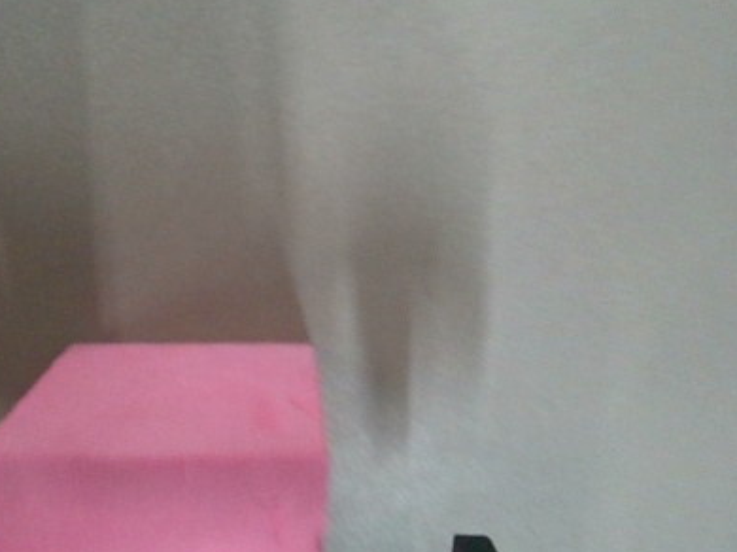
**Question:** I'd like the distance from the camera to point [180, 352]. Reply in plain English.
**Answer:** I'd say 0.166 m.

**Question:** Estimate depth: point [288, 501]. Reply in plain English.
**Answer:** Around 0.118 m.

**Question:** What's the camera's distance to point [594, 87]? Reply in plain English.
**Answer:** It's roughly 0.172 m from the lens.

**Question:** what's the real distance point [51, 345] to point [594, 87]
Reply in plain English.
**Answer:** My estimate is 0.139 m.

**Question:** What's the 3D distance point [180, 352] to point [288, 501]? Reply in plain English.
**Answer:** They're about 0.060 m apart.

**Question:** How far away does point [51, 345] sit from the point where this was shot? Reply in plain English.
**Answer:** It's about 0.168 m away.

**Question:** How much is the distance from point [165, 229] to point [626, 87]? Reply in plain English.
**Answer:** 0.109 m

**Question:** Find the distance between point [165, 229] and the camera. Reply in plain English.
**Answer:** 0.166 m from the camera.

